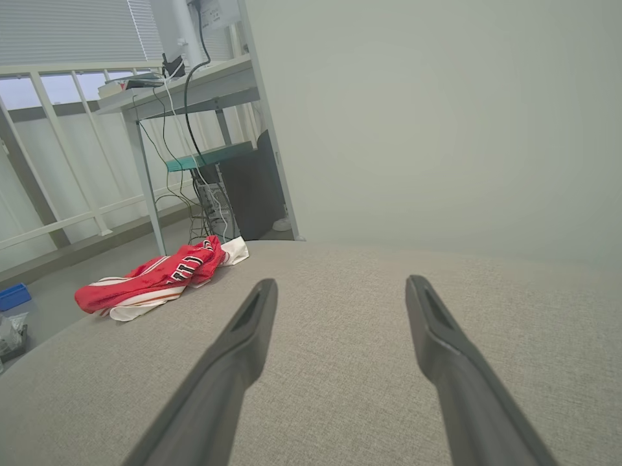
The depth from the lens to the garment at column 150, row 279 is 0.48 meters.
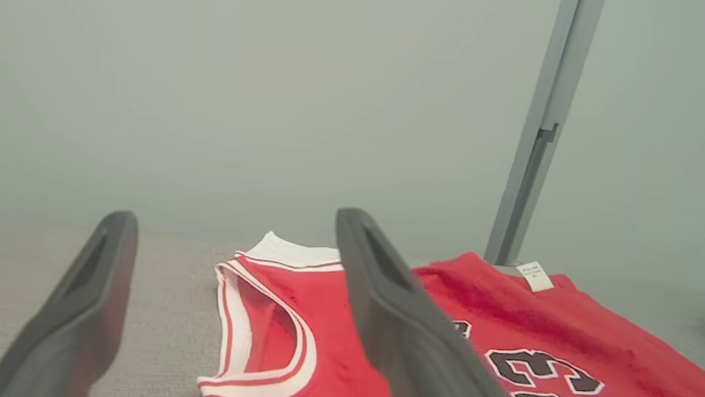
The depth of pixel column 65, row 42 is 0.67 meters.
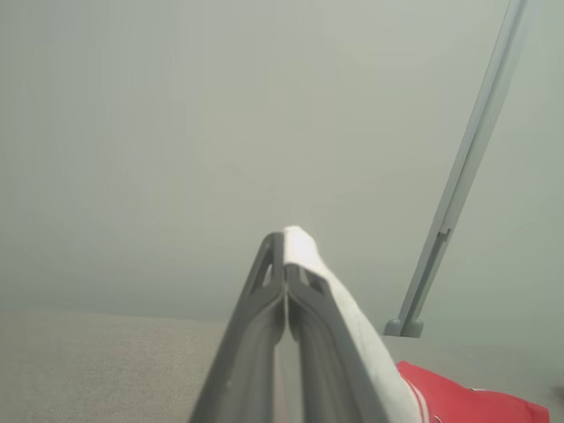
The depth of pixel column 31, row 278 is 0.68 meters.
